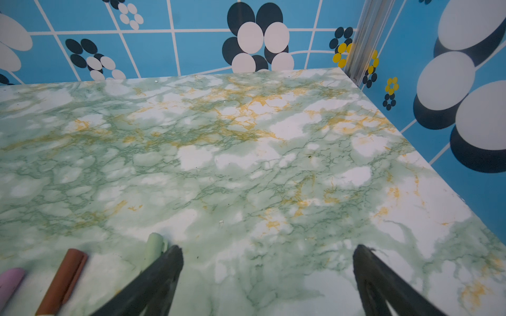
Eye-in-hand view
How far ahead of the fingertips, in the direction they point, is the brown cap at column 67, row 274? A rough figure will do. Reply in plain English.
1 inch ahead.
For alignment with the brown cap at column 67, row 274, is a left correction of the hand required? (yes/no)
Yes.
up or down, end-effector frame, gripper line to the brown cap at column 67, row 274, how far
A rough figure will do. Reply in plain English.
You need 2 inches down.
